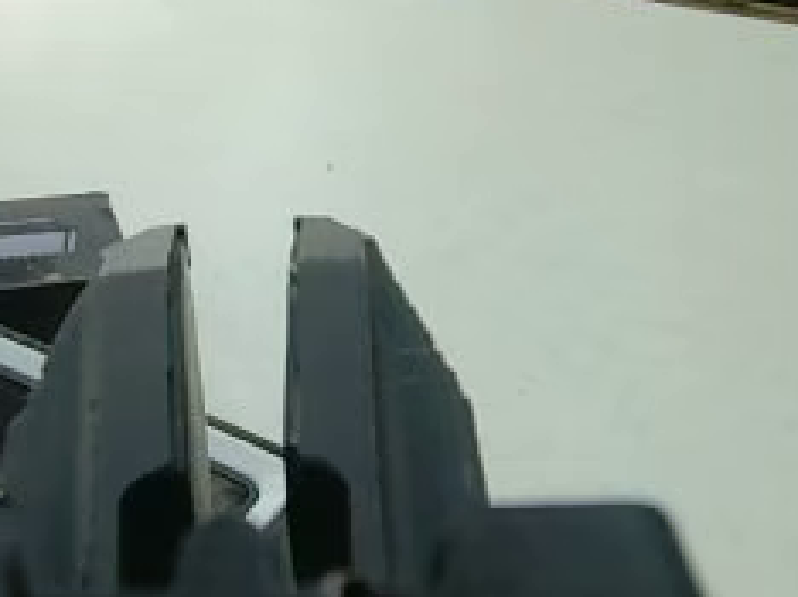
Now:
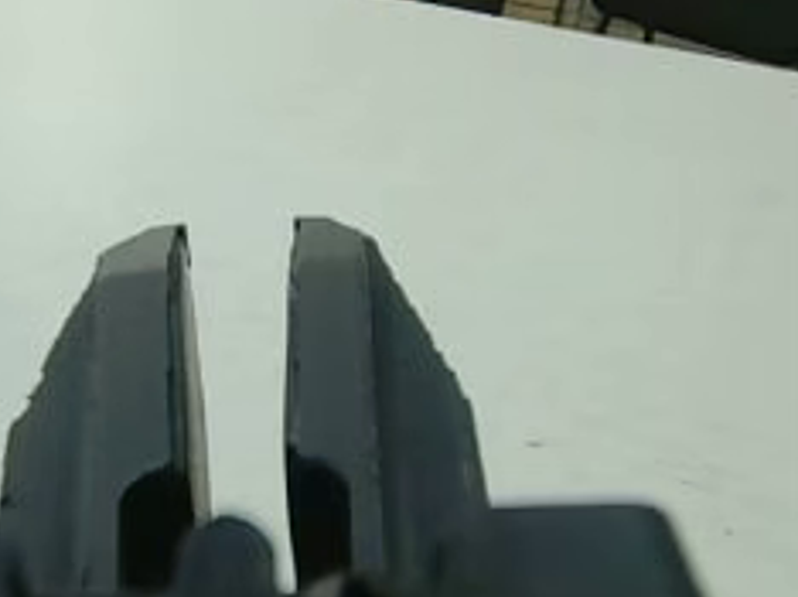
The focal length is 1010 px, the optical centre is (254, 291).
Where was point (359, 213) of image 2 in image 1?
[758, 218]
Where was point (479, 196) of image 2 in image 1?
out of view
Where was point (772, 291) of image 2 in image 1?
out of view
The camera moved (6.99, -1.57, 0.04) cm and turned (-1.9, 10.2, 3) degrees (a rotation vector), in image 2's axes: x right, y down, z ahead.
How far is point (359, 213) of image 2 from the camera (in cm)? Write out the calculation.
In image 1: (758, 218)
Lens distortion: small
Corrected for the turn = (758, 218) rotated by (1.9, -10.2, -3) degrees = (546, 170)
Disparity in x = 546 - 359 = 187 px
Pixels from centre = 546 - 254 = 292 px
Depth = (focal length * move right - pixels from centre * move ahead) / disparity = (1010 * 6.99 - 292 * 0.04) / 187 = (7059.9 - 11.68) / 187 = 7048.22 / 187 = 37.7 cm
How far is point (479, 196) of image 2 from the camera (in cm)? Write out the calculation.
In image 1: out of view, so can't triangulate
Depth ≈ 39.9 cm
